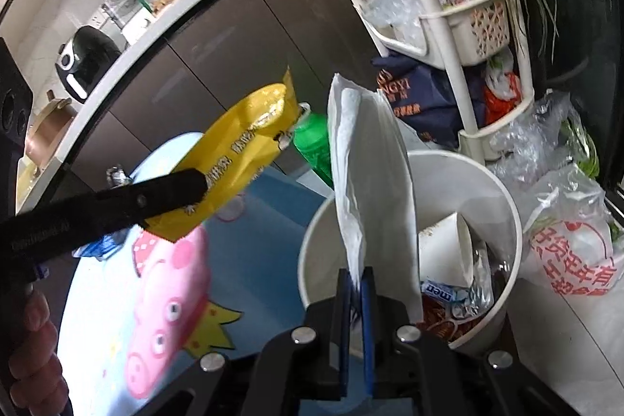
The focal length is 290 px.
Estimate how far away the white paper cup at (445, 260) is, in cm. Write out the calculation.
True size ≈ 7.6 cm
Opposite edges: (444, 217), (446, 284)
Apparent size = √((446 − 444)² + (284 − 217)²) = 67 px
Depth = focal length × true size ÷ apparent size = 290 × 7.6 ÷ 67 = 32.9 cm
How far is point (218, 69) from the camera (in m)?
0.768
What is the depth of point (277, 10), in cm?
72.2
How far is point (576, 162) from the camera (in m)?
0.479
